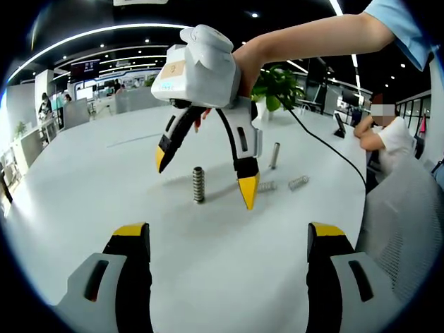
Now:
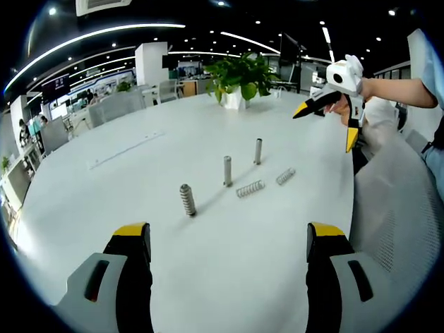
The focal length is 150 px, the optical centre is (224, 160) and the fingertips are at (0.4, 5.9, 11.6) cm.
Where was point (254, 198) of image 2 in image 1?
[265, 197]
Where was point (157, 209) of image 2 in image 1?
[165, 191]
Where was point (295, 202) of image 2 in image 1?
[304, 209]
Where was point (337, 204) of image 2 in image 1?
[346, 215]
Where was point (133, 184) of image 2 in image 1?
[146, 166]
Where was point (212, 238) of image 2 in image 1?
[216, 226]
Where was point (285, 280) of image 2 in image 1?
[285, 279]
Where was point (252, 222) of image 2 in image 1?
[259, 218]
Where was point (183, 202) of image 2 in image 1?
[194, 185]
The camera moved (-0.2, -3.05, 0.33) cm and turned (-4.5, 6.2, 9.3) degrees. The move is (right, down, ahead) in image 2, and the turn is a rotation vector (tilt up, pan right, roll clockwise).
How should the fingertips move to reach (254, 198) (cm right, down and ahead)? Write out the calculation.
Match in image 1: (265, 197)
Lens distortion: small
Corrected for the turn = (265, 197) rotated by (4.5, -6.2, -9.3) degrees = (252, 178)
Shift in y = 178 - 198 = -20 px
Pixels from centre = 178 - 160 = 18 px
Depth = (focal length · move down - pixels from centre · move ahead) / shift = (150 · (-3.05) - 18 · 0.33) / (-20) = (-457.5 - 5.94) / (-20) = -463.44 / (-20) = 23.2 cm
Right of the camera ≈ 4.8 cm
Down from the camera ≈ 6.0 cm
From the fingertips = (right, down, depth) - fingertips = (4.8, 6.0, 23.2) - (0.4, 5.9, 11.6) = (4.4, 0.1, 11.6) cm
Between the fingers? no
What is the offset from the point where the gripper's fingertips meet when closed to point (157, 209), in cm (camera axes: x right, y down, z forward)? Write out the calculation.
Match in image 1: (165, 191)
Lens distortion: too large to triangulate
Depth by eye ≈ 21.9 cm
Right of the camera ≈ -11.1 cm
Down from the camera ≈ 8.1 cm
From the fingertips = (right, down, depth) - fingertips = (-11.1, 8.1, 21.9) - (0.4, 5.9, 11.6) = (-11.5, 2.2, 10.3) cm
Between the fingers? no
